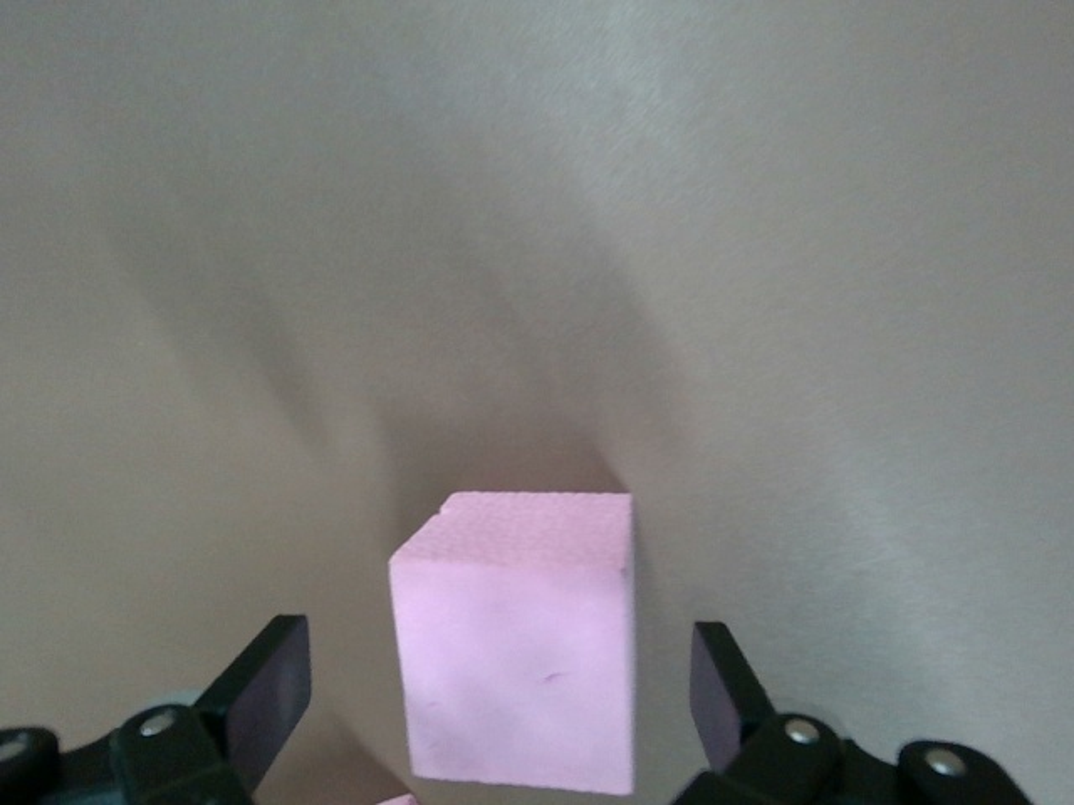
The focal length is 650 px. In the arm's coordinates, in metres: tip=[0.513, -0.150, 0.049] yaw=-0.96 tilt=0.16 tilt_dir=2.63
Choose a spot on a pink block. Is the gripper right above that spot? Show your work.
Pink block: pixel (512, 587)
Spot straight below the gripper: (501, 655)
Error right in the picture ≈ 0.004 m
Error up in the picture ≈ 0.019 m
Picture right, in the arm's axes = (cos(yaw), sin(yaw)) = (cos(-0.96), sin(-0.96)) = (0.574, -0.819)
Picture up, in the arm's axes = (-sin(yaw), cos(yaw)) = (0.819, 0.574)
Move = error right × picture right + error up × picture up = 0.004 × (0.574, -0.819) + 0.019 × (0.819, 0.574) = (0.018, 0.008) m
Target = tip + move = (0.513, -0.150) + (0.018, 0.008) = (0.531, -0.142) m
Length of the move = √(0.018² + 0.008²) = 0.01970 m
Lined up (within 0.02 m)? 0.01970 < 0.02, so yes
